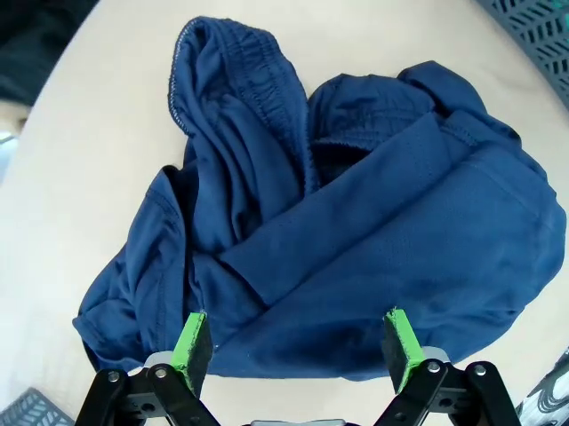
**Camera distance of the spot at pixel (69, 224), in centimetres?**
22.1

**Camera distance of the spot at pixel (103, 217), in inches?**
8.7

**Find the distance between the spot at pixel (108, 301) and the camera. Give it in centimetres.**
21.9

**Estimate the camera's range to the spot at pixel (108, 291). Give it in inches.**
8.8

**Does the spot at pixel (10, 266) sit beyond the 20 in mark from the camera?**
No

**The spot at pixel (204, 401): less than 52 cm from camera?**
Yes

